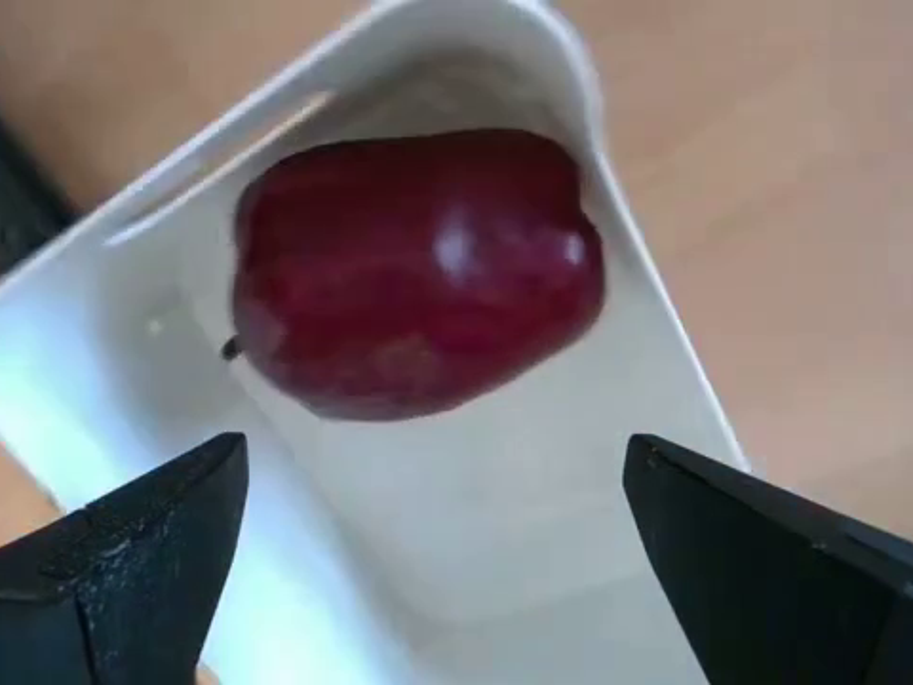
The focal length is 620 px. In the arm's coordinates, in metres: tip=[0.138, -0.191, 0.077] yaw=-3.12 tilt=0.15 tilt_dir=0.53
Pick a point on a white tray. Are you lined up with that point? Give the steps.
White tray: at (440, 567)
Spot straight below the gripper: (438, 399)
Offset right in the image ≈ 0.002 m
Offset up in the image ≈ -0.108 m
Image right, in the arm's axes = (cos(yaw), sin(yaw)) = (cos(-3.12), sin(-3.12)) = (-1.000, -0.022)
Image up, in the arm's axes = (-sin(yaw), cos(yaw)) = (0.022, -1.000)
Move = offset right × image right + offset up × image up = 0.002 × (-1.000, -0.022) + (-0.108) × (0.022, -1.000) = (-0.004, 0.108) m
New position = tip + move = (0.138, -0.191) + (-0.004, 0.108) = (0.134, -0.083) m
Length of the move = √((-0.004)² + 0.108²) = 0.108 m
Lined up (within 0.02 m)? 0.108 ≥ 0.02, so no
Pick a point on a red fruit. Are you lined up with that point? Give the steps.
Red fruit: at (419, 276)
Spot straight below the gripper: (438, 399)
Offset right in the image ≈ -0.004 m
Offset up in the image ≈ 0.027 m
Image right, in the arm's axes = (cos(yaw), sin(yaw)) = (cos(-3.12), sin(-3.12)) = (-1.000, -0.022)
Image up, in the arm's axes = (-sin(yaw), cos(yaw)) = (0.022, -1.000)
Move = offset right × image right + offset up × image up = -0.004 × (-1.000, -0.022) + 0.027 × (0.022, -1.000) = (0.005, -0.027) m
New position = tip + move = (0.138, -0.191) + (0.005, -0.027) = (0.143, -0.218) m
Length of the move = √(0.005² + (-0.027)²) = 0.027 m
Lined up (within 0.02 m)? 0.027 ≥ 0.02, so no
